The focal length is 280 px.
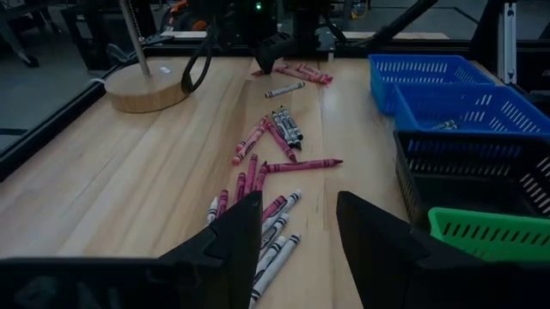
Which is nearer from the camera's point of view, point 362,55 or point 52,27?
point 362,55

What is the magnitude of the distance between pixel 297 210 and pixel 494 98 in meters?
0.315

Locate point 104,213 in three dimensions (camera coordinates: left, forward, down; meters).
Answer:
(0.181, 0.291, 0.060)

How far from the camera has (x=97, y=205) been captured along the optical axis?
0.299 m

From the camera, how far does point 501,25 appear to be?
0.508m

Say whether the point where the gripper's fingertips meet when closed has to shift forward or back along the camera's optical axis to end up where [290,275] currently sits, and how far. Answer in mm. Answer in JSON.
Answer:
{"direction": "forward", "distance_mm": 127}

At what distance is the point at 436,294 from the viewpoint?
5.2 cm

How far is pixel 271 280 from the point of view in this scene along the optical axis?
23.2 cm

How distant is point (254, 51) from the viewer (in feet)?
1.529

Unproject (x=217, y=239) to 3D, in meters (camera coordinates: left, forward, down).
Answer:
(0.014, 0.066, 0.020)

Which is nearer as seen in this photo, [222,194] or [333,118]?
[222,194]

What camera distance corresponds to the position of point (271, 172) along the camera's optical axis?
1.094ft

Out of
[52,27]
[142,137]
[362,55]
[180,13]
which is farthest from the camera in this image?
[52,27]

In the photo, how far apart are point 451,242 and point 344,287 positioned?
0.097 meters

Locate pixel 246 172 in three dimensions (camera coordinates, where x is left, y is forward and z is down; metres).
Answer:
(0.037, 0.335, 0.019)

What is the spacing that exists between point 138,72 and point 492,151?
533mm

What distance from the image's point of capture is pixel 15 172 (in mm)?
344

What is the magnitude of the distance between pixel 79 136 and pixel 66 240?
0.636 ft

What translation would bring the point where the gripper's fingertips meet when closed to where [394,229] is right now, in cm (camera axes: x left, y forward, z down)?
(-2.1, -3.6, 0.0)

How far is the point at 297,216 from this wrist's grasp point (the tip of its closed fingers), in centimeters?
17.9

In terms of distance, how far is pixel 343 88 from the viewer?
497mm

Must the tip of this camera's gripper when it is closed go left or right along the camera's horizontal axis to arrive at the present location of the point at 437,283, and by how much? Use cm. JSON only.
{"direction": "right", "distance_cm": 2.0}

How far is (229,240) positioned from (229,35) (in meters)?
0.431

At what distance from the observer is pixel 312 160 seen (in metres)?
0.342

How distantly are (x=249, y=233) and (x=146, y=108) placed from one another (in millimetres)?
427

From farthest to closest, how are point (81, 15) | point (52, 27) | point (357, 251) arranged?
point (52, 27)
point (81, 15)
point (357, 251)

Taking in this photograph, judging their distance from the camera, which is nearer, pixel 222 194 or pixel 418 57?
pixel 222 194
